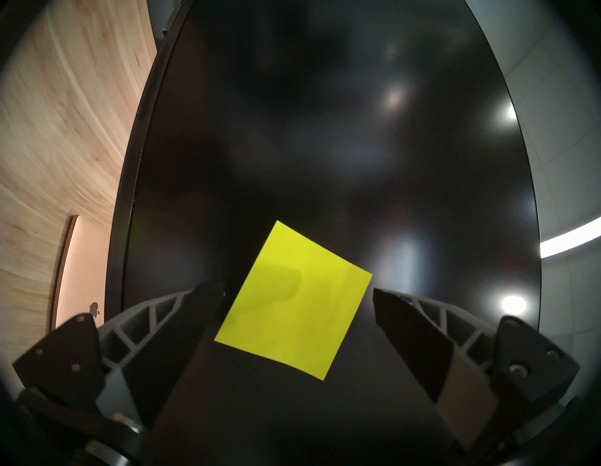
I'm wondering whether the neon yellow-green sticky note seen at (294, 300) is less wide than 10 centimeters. yes
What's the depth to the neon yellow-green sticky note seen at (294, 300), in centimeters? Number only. 14.5
